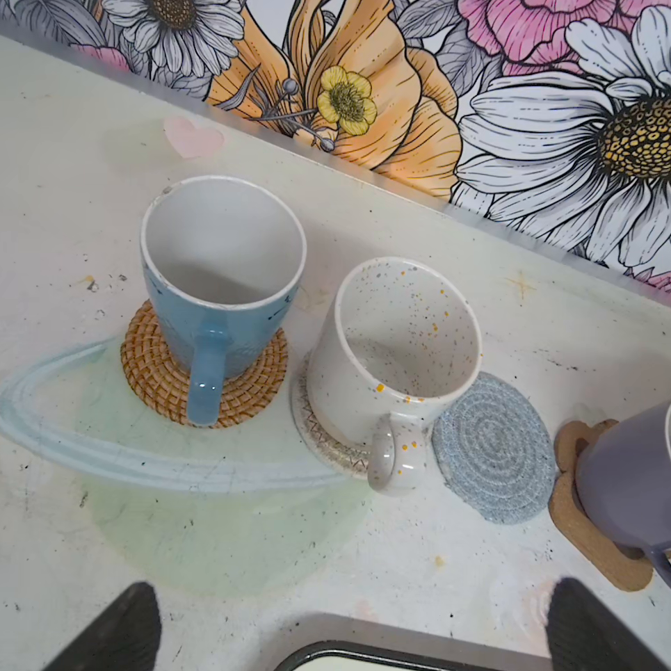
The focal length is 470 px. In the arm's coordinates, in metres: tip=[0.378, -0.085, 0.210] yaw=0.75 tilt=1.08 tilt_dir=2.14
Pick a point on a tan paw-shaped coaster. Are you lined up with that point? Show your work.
Tan paw-shaped coaster: at (569, 519)
Where the gripper would land, going straight down: (236, 654)
Error right in the image ≈ 0.232 m
Error up in the image ≈ 0.079 m
Image right, in the arm's axes = (cos(yaw), sin(yaw)) = (cos(0.75), sin(0.75)) = (0.732, 0.682)
Image up, in the arm's axes = (-sin(yaw), cos(yaw)) = (-0.682, 0.732)
Move = error right × image right + error up × image up = 0.232 × (0.732, 0.682) + 0.079 × (-0.682, 0.732) = (0.116, 0.216) m
Goal = tip + move = (0.378, -0.085) + (0.116, 0.216) = (0.494, 0.131) m
Distance to move = √(0.116² + 0.216²) = 0.245 m
Lined up (within 0.02 m)? 0.245 ≥ 0.02, so no
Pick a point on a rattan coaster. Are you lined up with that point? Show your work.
Rattan coaster: at (170, 382)
Where the gripper would land, going straight down: (236, 654)
Error right in the image ≈ -0.062 m
Error up in the image ≈ 0.139 m
Image right, in the arm's axes = (cos(yaw), sin(yaw)) = (cos(0.75), sin(0.75)) = (0.732, 0.682)
Image up, in the arm's axes = (-sin(yaw), cos(yaw)) = (-0.682, 0.732)
Move = error right × image right + error up × image up = -0.062 × (0.732, 0.682) + 0.139 × (-0.682, 0.732) = (-0.140, 0.059) m
Goal = tip + move = (0.378, -0.085) + (-0.140, 0.059) = (0.238, -0.026) m
Distance to move = √((-0.140)² + 0.059²) = 0.152 m
Lined up (within 0.02 m)? 0.152 ≥ 0.02, so no
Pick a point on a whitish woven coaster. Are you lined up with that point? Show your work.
Whitish woven coaster: at (320, 439)
Where the gripper would land, going straight down: (236, 654)
Error right in the image ≈ 0.040 m
Error up in the image ≈ 0.115 m
Image right, in the arm's axes = (cos(yaw), sin(yaw)) = (cos(0.75), sin(0.75)) = (0.732, 0.682)
Image up, in the arm's axes = (-sin(yaw), cos(yaw)) = (-0.682, 0.732)
Move = error right × image right + error up × image up = 0.040 × (0.732, 0.682) + 0.115 × (-0.682, 0.732) = (-0.049, 0.111) m
Goal = tip + move = (0.378, -0.085) + (-0.049, 0.111) = (0.329, 0.026) m
Distance to move = √((-0.049)² + 0.111²) = 0.121 m
Lined up (within 0.02 m)? 0.121 ≥ 0.02, so no
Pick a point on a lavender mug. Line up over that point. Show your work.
Lavender mug: at (667, 475)
Where the gripper would land, going straight down: (236, 654)
Error right in the image ≈ 0.236 m
Error up in the image ≈ 0.083 m
Image right, in the arm's axes = (cos(yaw), sin(yaw)) = (cos(0.75), sin(0.75)) = (0.732, 0.682)
Image up, in the arm's axes = (-sin(yaw), cos(yaw)) = (-0.682, 0.732)
Move = error right × image right + error up × image up = 0.236 × (0.732, 0.682) + 0.083 × (-0.682, 0.732) = (0.116, 0.222) m
Goal = tip + move = (0.378, -0.085) + (0.116, 0.222) = (0.494, 0.137) m
Distance to move = √(0.116² + 0.222²) = 0.250 m
Lined up before moving (within 0.02 m)? 0.250 ≥ 0.02, so no
